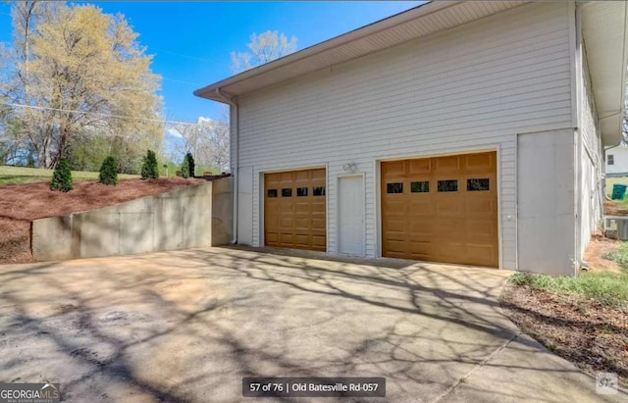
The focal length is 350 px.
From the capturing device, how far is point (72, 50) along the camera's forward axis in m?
17.1

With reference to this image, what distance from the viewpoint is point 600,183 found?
1438cm

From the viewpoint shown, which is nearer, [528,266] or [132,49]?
[528,266]

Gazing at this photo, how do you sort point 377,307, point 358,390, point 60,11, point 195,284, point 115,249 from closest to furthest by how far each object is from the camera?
point 358,390 < point 377,307 < point 195,284 < point 115,249 < point 60,11

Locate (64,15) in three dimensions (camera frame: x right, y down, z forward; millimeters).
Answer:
(-12316, -9195, 17266)

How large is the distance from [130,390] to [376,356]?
1.90m

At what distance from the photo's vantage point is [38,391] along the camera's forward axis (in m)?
2.46

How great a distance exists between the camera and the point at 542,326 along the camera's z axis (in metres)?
3.68

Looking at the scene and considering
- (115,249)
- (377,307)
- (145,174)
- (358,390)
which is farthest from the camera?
(145,174)

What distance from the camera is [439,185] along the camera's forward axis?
7215 millimetres

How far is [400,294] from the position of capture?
489cm

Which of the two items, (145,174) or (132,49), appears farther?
(132,49)

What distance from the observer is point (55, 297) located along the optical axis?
15.2 feet

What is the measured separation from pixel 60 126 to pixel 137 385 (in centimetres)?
1861

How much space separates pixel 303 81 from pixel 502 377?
821 centimetres

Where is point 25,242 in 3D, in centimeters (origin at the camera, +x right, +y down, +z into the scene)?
(-574, 82, 695)

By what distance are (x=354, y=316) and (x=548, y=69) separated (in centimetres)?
529

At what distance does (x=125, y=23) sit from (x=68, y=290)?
19.2 meters

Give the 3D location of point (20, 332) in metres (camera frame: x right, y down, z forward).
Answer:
(-2.89, 1.29, 3.45)

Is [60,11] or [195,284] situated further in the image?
[60,11]

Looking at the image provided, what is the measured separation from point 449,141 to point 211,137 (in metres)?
19.9

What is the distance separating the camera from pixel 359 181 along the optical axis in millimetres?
8398

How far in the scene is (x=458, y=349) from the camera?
312 centimetres
